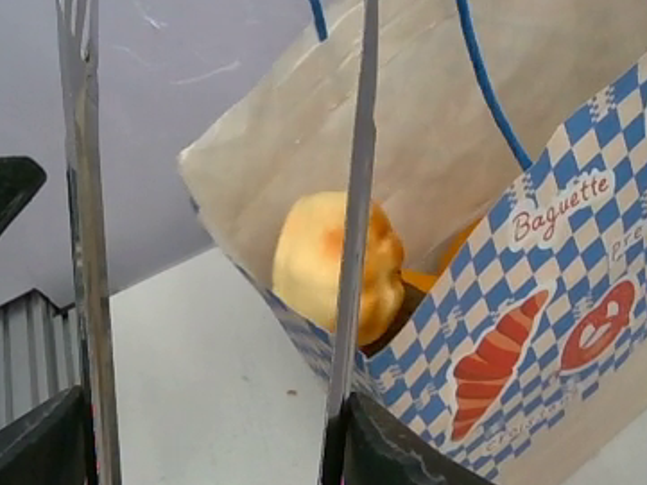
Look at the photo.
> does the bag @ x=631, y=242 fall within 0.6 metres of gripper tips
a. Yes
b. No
a
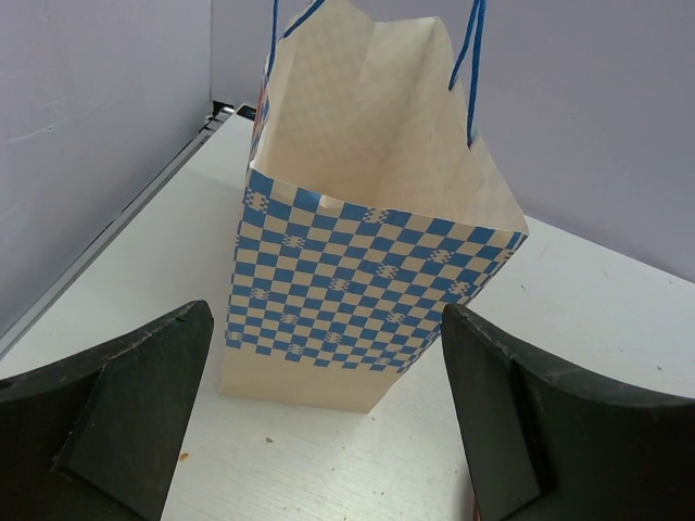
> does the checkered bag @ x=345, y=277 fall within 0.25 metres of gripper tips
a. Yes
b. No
a
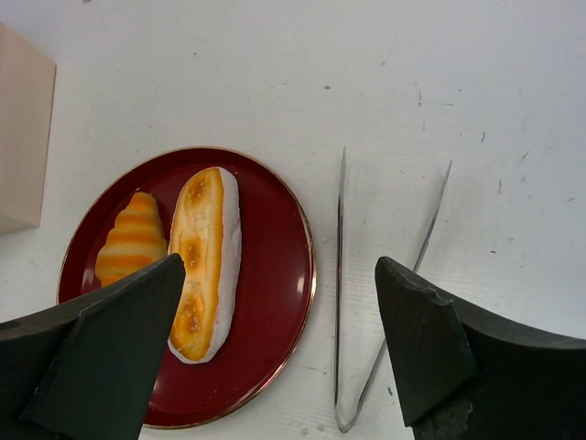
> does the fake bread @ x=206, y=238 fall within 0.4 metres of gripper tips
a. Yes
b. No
a
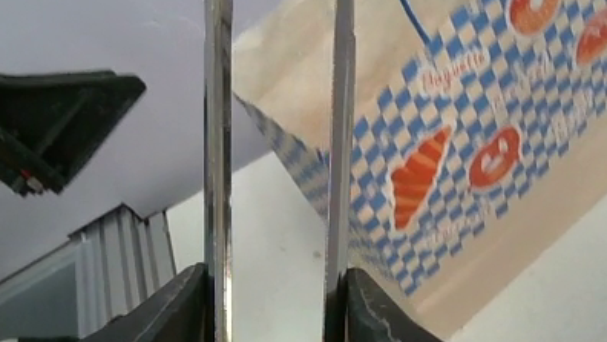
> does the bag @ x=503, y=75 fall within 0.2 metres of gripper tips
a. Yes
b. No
b
